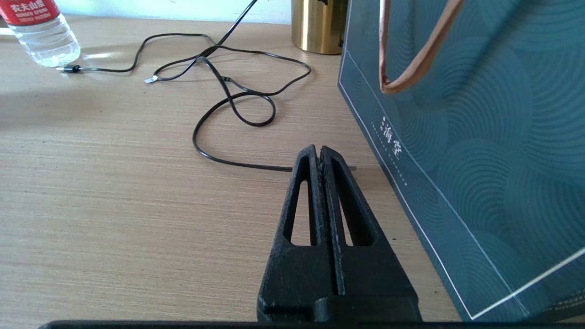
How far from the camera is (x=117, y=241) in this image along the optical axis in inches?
8.95

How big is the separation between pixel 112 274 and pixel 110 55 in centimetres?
36.6

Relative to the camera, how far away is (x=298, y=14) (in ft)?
1.405

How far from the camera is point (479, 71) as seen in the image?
6.13 inches

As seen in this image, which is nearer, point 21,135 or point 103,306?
point 103,306

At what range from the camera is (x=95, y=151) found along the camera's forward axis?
0.299m

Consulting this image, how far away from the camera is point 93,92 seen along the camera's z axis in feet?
1.222

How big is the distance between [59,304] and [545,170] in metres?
0.289

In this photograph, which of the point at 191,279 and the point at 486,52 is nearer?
the point at 486,52

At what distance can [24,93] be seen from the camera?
37.5cm

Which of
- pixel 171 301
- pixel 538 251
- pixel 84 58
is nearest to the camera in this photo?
pixel 538 251

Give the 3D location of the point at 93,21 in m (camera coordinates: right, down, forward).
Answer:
(-0.361, -0.260, 0.524)

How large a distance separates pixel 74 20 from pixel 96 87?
26.3 cm

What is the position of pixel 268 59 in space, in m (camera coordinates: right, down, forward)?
(-0.038, -0.153, 0.424)

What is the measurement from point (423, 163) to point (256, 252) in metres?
0.139

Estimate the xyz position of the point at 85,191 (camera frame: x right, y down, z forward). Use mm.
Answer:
(-188, 23, 263)

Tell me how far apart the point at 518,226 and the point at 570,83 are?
6.7 centimetres

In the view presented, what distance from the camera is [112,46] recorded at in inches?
17.99

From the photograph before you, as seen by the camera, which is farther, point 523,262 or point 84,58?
point 84,58

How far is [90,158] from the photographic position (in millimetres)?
292

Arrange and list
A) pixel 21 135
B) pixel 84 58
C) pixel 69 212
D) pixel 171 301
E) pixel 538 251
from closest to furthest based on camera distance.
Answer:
pixel 538 251
pixel 171 301
pixel 69 212
pixel 21 135
pixel 84 58

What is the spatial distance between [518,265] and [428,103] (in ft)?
0.360

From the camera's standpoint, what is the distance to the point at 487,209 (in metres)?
0.159
